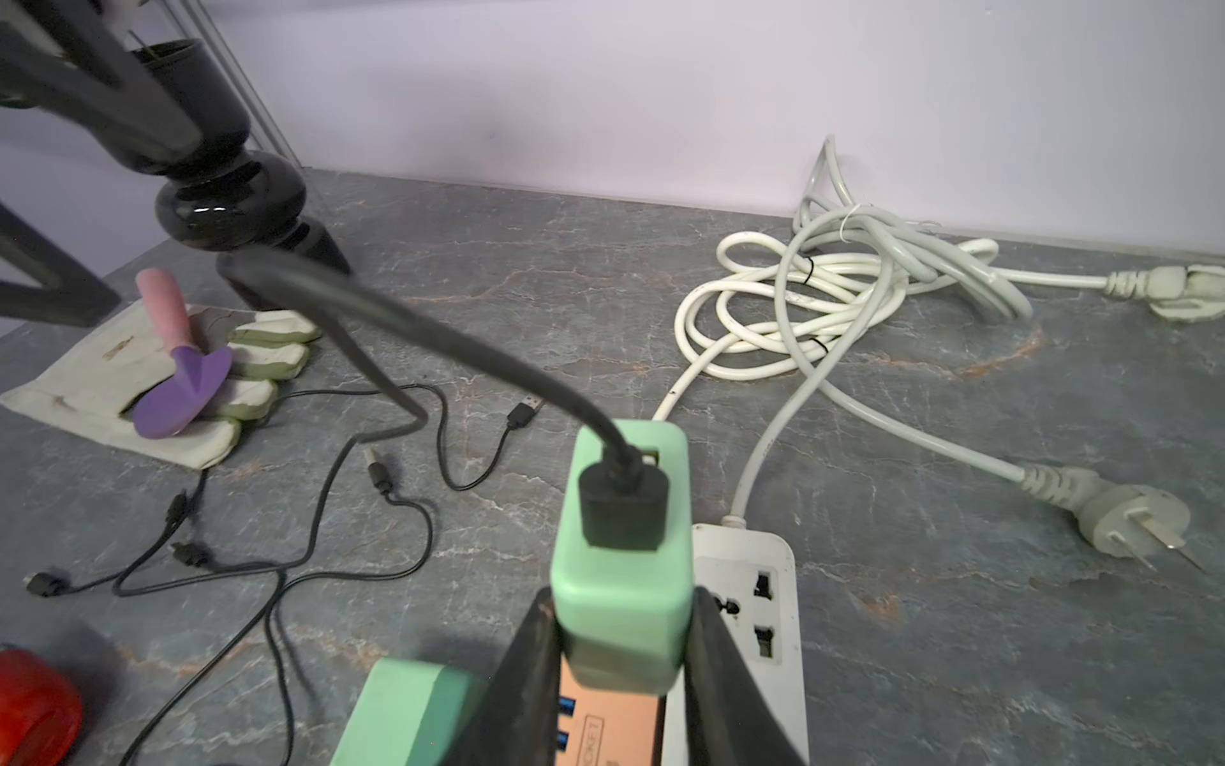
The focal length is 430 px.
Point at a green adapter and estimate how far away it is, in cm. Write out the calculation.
Location: (623, 594)
Endpoints: (555, 547), (691, 561)
Size in the image = sqrt((691 - 555)^2 + (561 - 547)^2) = 137 px
Physical size: about 2.4 cm
Depth = focal length * physical size / size in the image = 430 * 2.4 / 137 = 7.5 cm
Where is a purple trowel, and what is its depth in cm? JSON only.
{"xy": [176, 400], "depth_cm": 32.0}
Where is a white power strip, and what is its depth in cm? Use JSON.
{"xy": [742, 560], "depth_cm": 18.5}
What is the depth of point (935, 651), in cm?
18.4
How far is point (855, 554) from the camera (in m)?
0.212
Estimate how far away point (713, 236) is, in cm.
40.0
